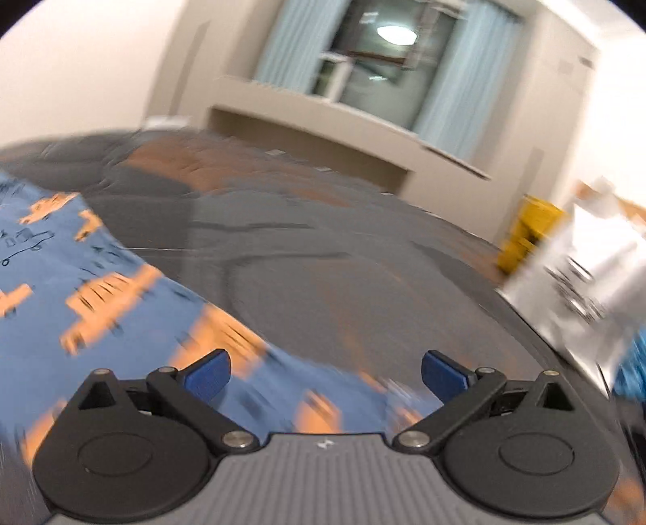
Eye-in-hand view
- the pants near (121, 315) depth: 15.1 cm
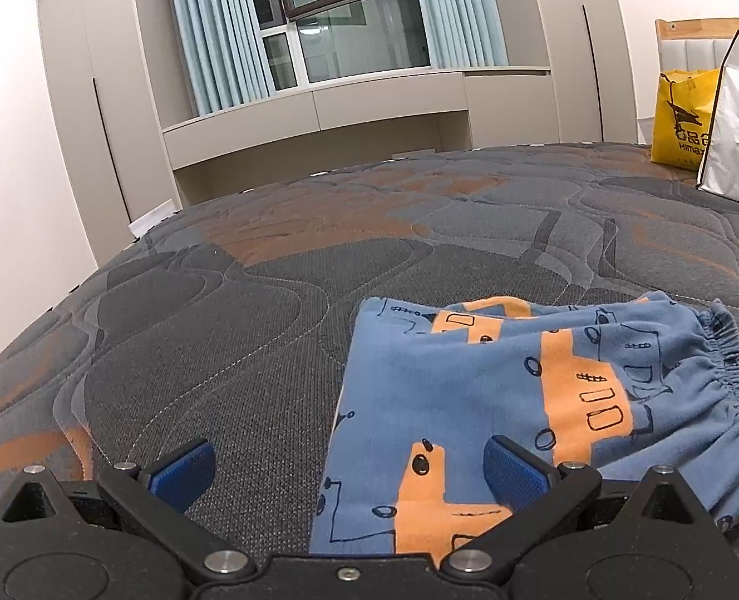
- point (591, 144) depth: 127.6 cm
